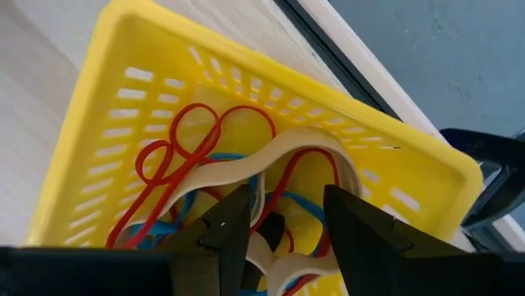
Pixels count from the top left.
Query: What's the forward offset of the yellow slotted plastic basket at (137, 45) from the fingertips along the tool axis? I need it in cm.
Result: 1.2
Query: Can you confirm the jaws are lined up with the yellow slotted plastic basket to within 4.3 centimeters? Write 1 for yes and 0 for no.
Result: 0
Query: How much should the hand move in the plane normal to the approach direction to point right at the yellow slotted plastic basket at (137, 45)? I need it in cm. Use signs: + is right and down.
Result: [-5.8, -5.7]
